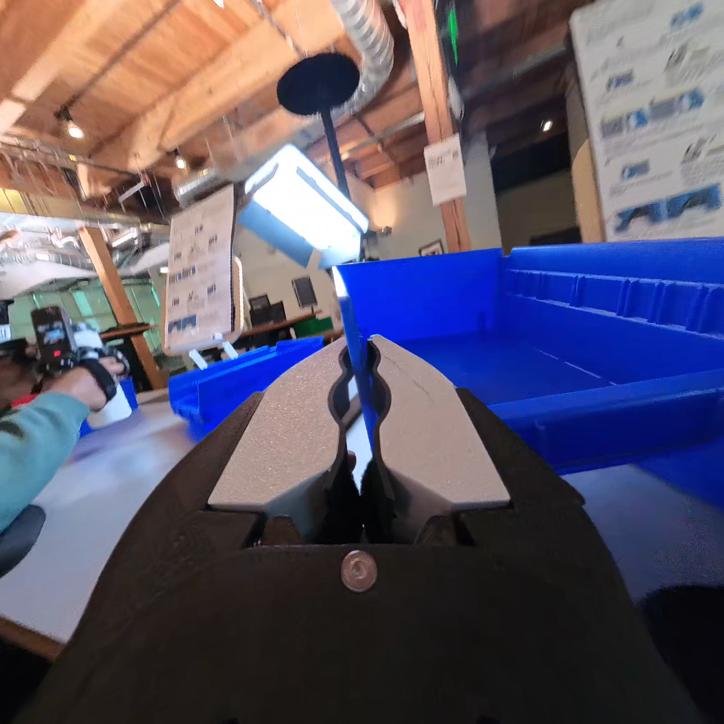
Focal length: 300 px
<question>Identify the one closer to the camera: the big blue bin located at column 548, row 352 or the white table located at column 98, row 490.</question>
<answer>the big blue bin</answer>
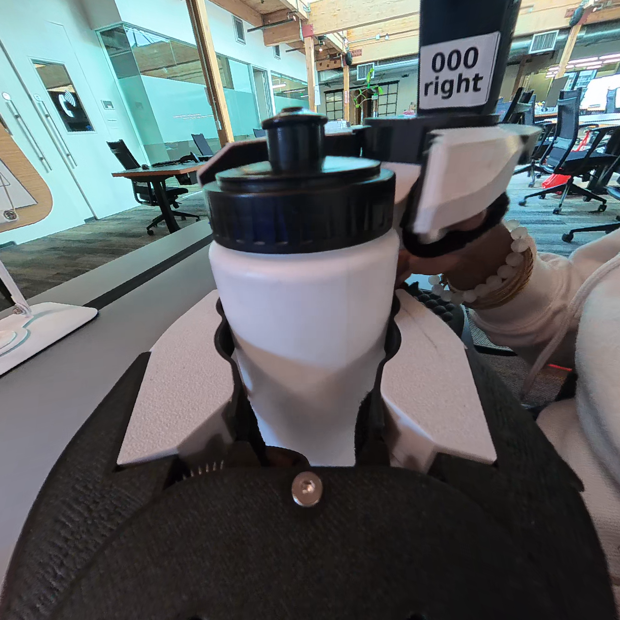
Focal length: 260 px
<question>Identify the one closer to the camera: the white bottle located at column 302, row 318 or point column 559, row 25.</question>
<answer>the white bottle located at column 302, row 318</answer>
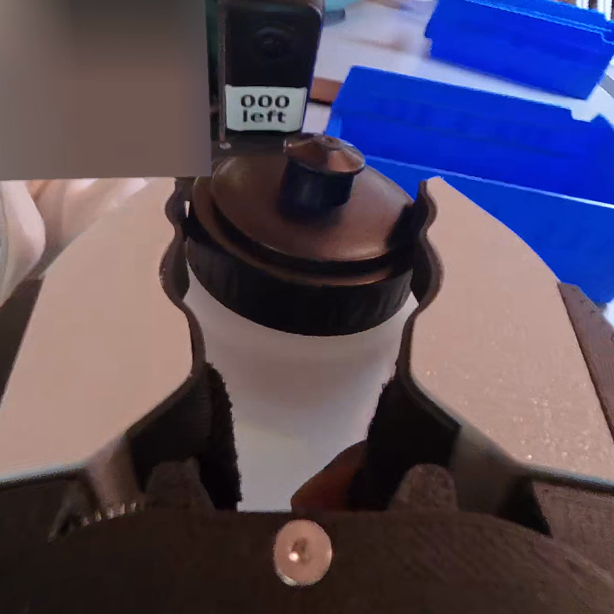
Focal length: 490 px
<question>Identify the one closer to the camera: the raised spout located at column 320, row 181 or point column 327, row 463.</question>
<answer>the raised spout located at column 320, row 181</answer>
